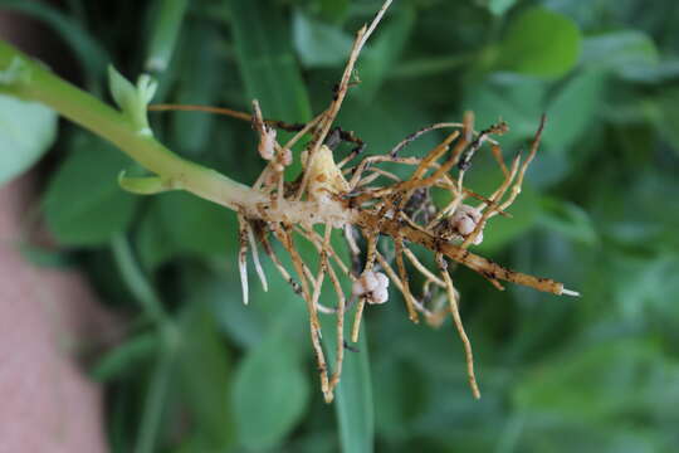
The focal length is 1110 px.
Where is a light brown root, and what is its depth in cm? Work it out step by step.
Location: (459, 325)
Opposite edges: (440, 253), (478, 398)
Size in pixels = √((478 - 440)² + (398 - 253)²) = 150 px
Physical size ≈ 2.1 cm
Depth = focal length × physical size / size in pixels = 1110 × 2.1 / 150 = 15.5 cm
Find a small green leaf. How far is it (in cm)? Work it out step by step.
Location: (88, 195)
Opposite edges: (79, 244), (98, 140)
Size in pixels = √((98 - 79)² + (244 - 140)²) = 106 px
Physical size ≈ 2.1 cm
Depth = focal length × physical size / size in pixels = 1110 × 2.1 / 106 = 22.0 cm
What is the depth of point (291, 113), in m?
0.191
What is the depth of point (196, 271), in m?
0.248
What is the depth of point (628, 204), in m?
0.283
